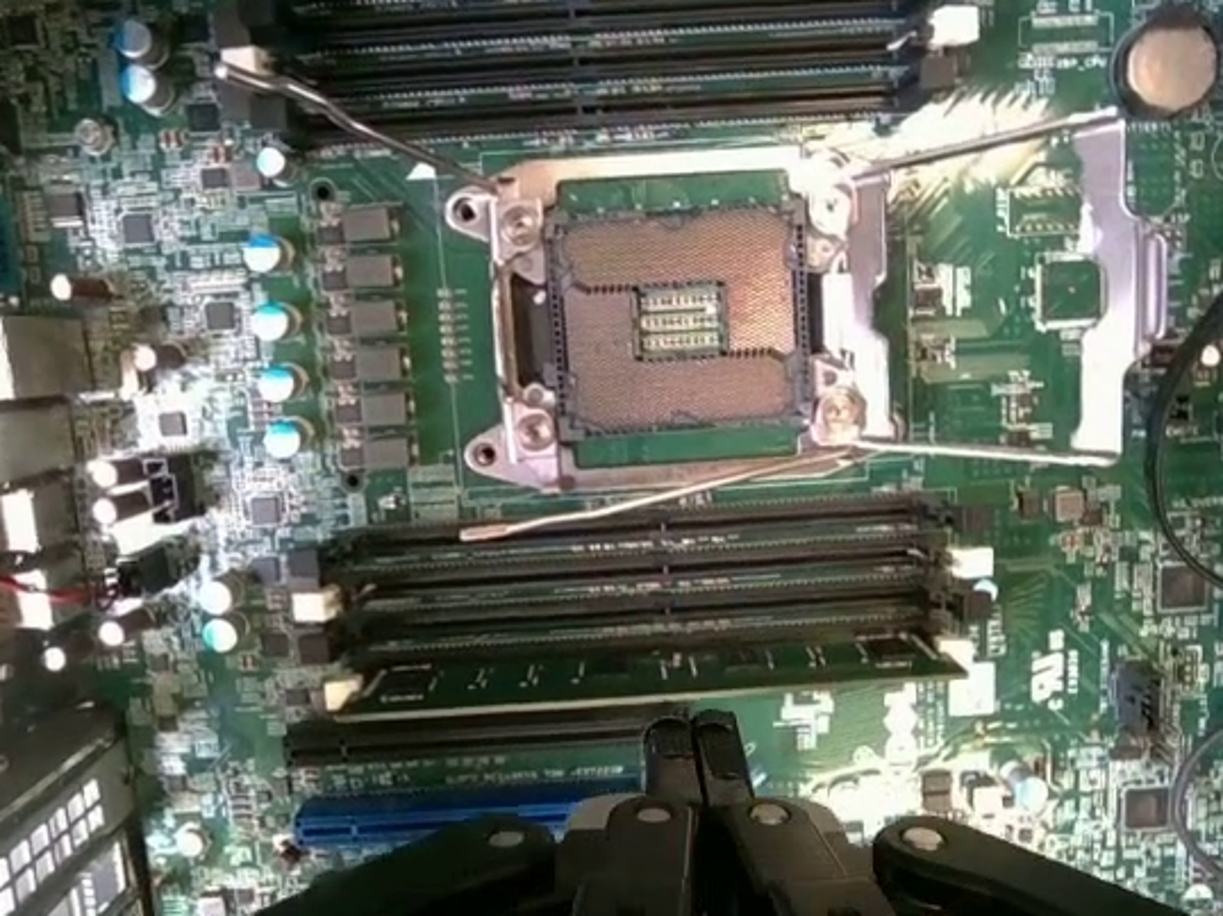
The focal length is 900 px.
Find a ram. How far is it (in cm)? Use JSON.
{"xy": [653, 655], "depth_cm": 21.1}
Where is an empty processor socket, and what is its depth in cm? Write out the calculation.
Location: (671, 321)
Edges: (559, 328), (801, 312)
Size in the image = √((801 − 559)² + (328 − 312)²) = 243 px
Actual size ≈ 5.6 cm
Depth = focal length × actual size ÷ size in the image = 900 × 5.6 ÷ 243 = 20.7 cm
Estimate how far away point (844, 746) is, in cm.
22.3
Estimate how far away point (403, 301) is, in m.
0.205
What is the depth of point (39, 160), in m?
0.201
